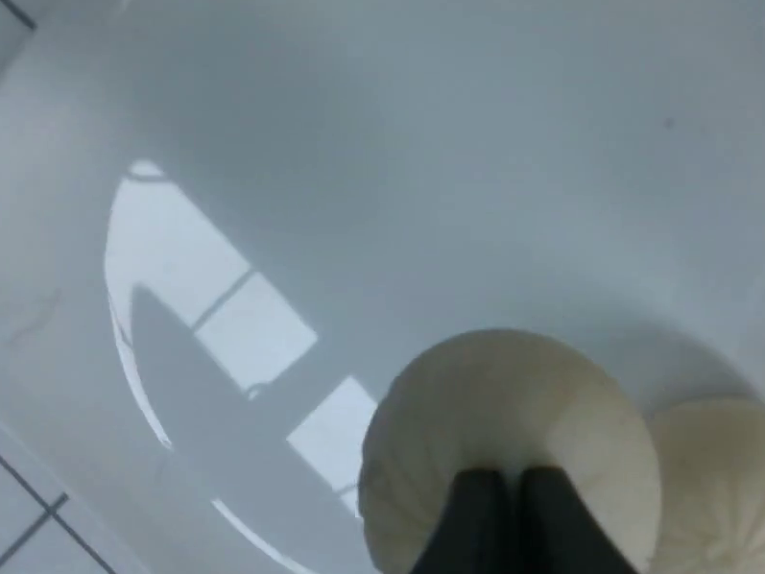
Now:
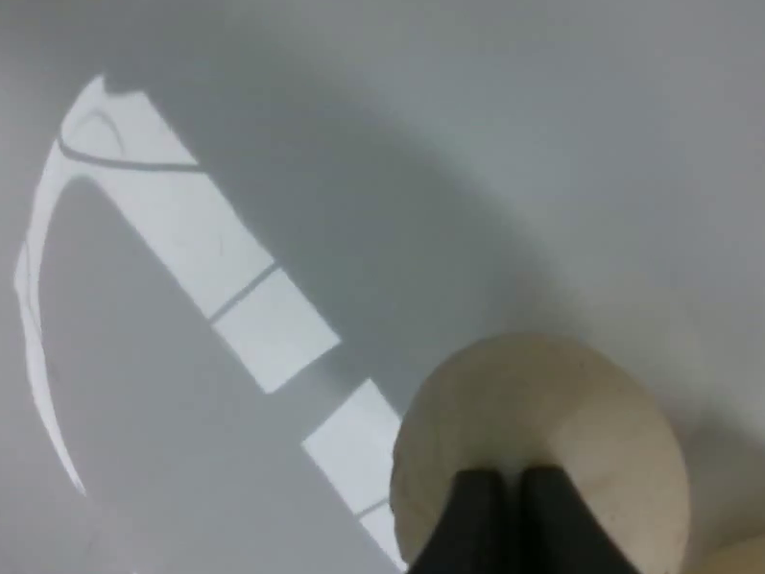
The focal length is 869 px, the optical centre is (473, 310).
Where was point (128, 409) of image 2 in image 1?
[184, 360]
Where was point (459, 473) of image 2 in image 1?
on the gripper
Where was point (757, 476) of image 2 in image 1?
[666, 367]
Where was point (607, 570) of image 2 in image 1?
on the gripper
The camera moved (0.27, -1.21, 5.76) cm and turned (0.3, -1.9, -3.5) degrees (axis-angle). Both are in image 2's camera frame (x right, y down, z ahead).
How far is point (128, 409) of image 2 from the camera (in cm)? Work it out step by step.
Match in image 1: (184, 360)
Lens distortion: small
With the camera's turn undone = (184, 360) rotated by (-0.3, 1.9, 3.5) degrees = (213, 347)
Disparity in x = 213 − 128 = 85 px
Pixels from centre = 213 − 473 = -260 px
Depth = (focal length × move right − pixels from centre × move ahead) ÷ disparity = (869 × 0.27 − (-260) × 5.76) ÷ 85 = (234.63 − (-1497.6)) ÷ 85 = 1732.23 ÷ 85 = 20.4 cm
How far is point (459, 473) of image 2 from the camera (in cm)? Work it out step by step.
Match in image 1: it moves with the camera, so can't triangulate
Depth ≈ 11.5 cm
